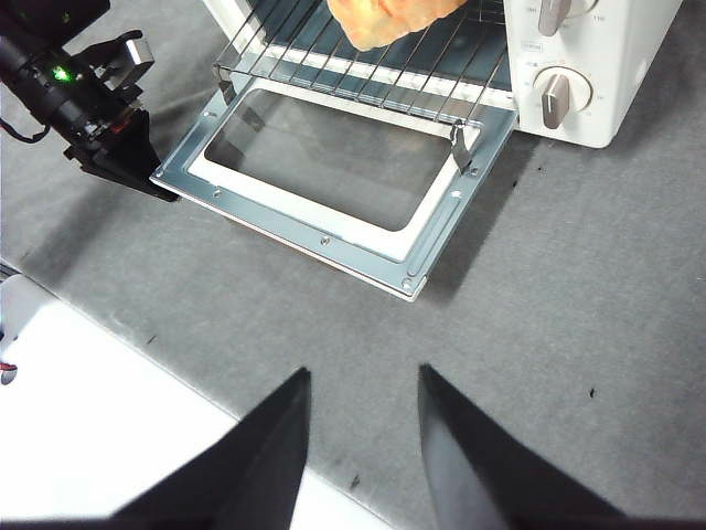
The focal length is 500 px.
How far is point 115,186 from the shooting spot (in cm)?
53.9

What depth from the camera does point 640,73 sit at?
0.313 metres

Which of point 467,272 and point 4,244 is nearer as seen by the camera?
point 467,272

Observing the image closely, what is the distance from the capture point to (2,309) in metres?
0.509

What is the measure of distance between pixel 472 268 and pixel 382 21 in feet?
0.621

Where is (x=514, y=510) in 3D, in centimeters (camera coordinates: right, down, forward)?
(2.0, 3.3, 6.6)

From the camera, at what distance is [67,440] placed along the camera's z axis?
1.362 feet

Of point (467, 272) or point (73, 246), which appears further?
point (73, 246)

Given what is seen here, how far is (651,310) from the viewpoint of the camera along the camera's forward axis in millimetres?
316

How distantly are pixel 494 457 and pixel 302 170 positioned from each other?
0.411 metres

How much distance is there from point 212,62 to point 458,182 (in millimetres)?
367

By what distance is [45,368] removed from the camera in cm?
45.6

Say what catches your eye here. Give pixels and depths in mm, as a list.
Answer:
- grey table [574, 277]: 340 mm

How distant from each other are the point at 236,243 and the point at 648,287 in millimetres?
327

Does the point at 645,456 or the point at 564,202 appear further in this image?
the point at 564,202

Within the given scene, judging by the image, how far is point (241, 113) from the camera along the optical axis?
526mm

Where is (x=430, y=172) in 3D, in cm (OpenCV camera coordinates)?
(5.8, -7.6, 41.7)

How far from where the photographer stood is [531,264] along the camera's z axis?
1.161ft
